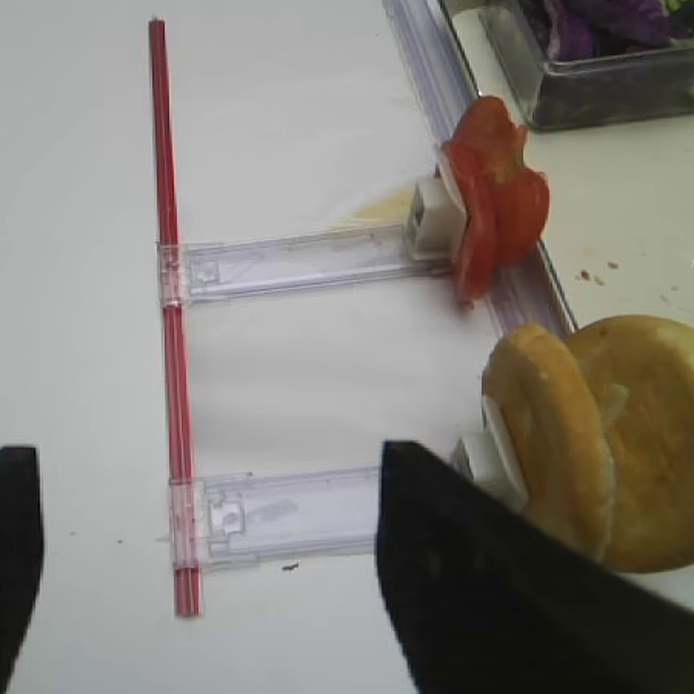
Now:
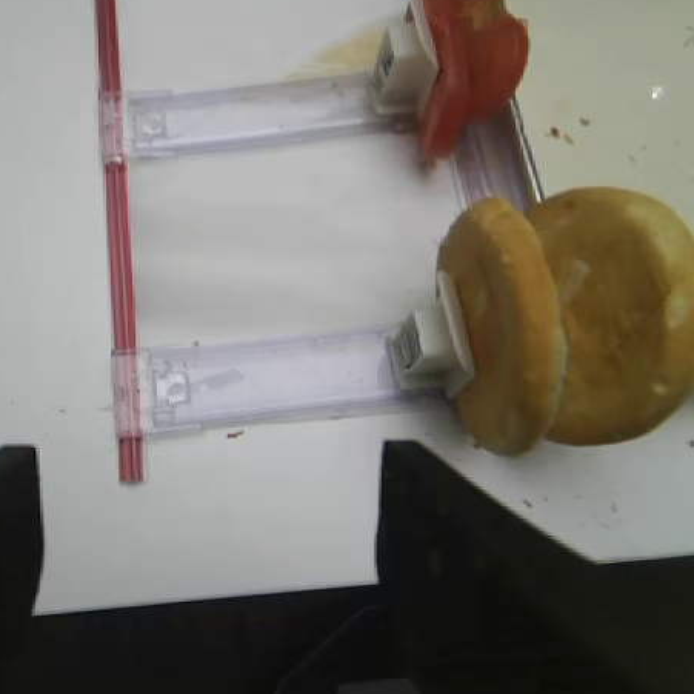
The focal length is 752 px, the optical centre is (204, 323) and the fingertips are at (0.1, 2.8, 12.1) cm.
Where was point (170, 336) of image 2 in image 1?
[224, 466]
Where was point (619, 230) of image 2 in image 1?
[652, 352]
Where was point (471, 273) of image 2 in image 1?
[514, 395]
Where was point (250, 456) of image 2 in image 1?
[304, 589]
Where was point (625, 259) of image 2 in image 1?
[661, 380]
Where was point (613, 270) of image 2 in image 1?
[651, 391]
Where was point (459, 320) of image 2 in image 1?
[507, 444]
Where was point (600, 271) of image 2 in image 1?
[640, 393]
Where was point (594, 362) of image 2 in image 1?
[645, 483]
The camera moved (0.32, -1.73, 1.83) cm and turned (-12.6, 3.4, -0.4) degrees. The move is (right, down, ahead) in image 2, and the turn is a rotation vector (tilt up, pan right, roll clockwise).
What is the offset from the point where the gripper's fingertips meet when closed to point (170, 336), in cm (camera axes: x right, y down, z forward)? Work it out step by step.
Same point in image 1: (224, 466)
Lens distortion: small
With the camera's turn undone = (224, 466) rotated by (12.6, -3.4, 0.4) degrees = (179, 299)
Shift in y = 299 - 336 = -37 px
Pixels from centre = 299 - 323 = -24 px
Depth = (focal length * move down - pixels from centre * move ahead) / shift = (752 * (-1.73) - (-24) * 1.83) / (-37) = (-1300.96 - (-43.92)) / (-37) = -1257.04 / (-37) = 34.0 cm
Right of the camera = (x - centre x) * depth / focal length = (170 - 204) * 34.0 / 752 = -1.5 cm
Down from the camera = (y - centre y) * depth / focal length = (336 - 323) * 34.0 / 752 = 0.6 cm
Offset = (right, down, depth) - fingertips = (-1.5, 0.6, 34.0) - (0.1, 2.8, 12.1) = (-1.6, -2.2, 21.9) cm
Between the fingers? no
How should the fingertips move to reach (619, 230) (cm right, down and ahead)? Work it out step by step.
Same point in image 1: (652, 352)
Lens distortion: small
With the camera's turn undone = (652, 352) rotated by (12.6, -3.4, 0.4) degrees = (600, 190)
Shift in y = 190 - 230 = -40 px
Pixels from centre = 190 - 323 = -133 px
Depth = (focal length * move down - pixels from centre * move ahead) / shift = (752 * (-1.73) - (-133) * 1.83) / (-40) = (-1300.96 - (-243.39)) / (-40) = -1057.57 / (-40) = 26.4 cm
Right of the camera: about 14.3 cm
Down from the camera: about -3.2 cm
Offset = (right, down, depth) - fingertips = (14.3, -3.2, 26.4) - (0.1, 2.8, 12.1) = (14.2, -6.0, 14.3) cm
Between the fingers? no
